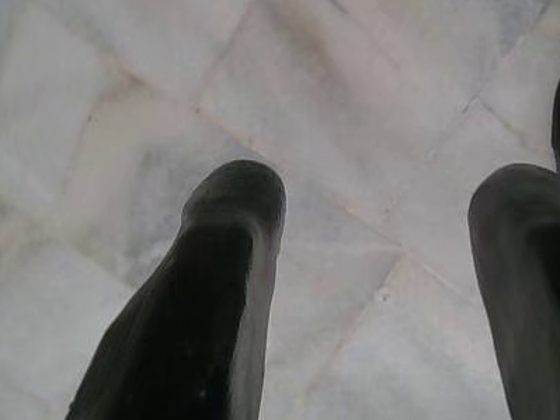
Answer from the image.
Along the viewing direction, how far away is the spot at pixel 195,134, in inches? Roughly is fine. 27
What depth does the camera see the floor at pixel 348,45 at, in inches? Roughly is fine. 24
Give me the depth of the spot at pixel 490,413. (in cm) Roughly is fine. 65
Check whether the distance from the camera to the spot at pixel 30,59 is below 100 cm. Yes
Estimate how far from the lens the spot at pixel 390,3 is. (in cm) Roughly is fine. 59
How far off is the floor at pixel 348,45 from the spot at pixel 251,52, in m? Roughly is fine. 0.11
